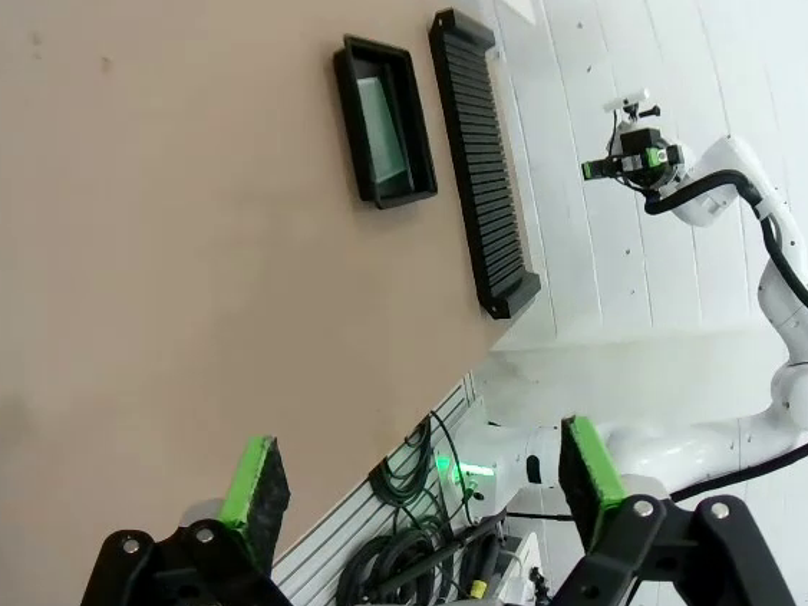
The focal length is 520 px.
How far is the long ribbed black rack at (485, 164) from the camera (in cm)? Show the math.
Physical size: about 47.0 cm
Edge pixels: (456, 11), (513, 316)
Size in the image = sqrt((513 - 456)^2 + (316 - 11)^2) = 310 px
Depth = focal length * physical size / size in the image = 520 * 47.0 / 310 = 78.8 cm
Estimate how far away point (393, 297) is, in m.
0.58
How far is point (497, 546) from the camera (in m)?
1.04
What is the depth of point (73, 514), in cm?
23.6
